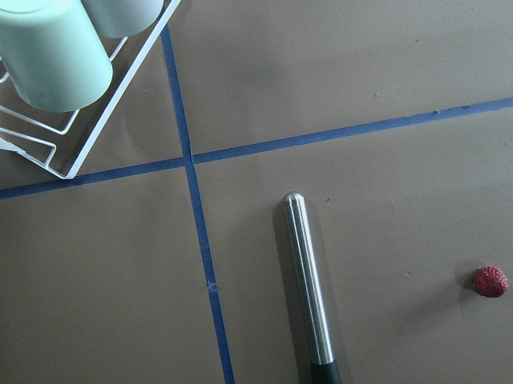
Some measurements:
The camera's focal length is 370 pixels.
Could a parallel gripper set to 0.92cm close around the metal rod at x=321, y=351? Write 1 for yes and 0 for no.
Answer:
0
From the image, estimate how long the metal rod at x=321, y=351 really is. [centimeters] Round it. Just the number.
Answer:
17
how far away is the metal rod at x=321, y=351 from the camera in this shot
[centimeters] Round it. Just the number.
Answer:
37
